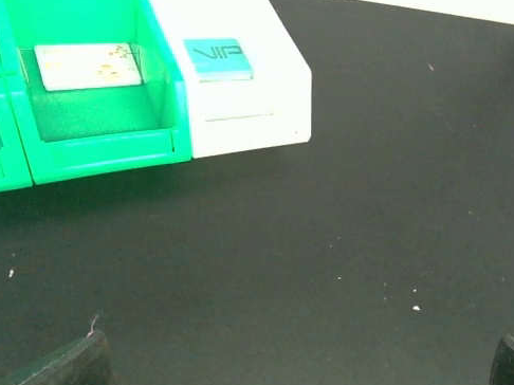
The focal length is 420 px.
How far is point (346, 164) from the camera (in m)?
0.45
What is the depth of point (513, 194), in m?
0.52
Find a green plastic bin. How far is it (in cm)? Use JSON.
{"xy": [74, 118], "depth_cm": 36.9}
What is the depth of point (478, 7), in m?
0.72
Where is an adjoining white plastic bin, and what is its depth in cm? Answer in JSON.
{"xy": [243, 109], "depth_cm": 44.1}
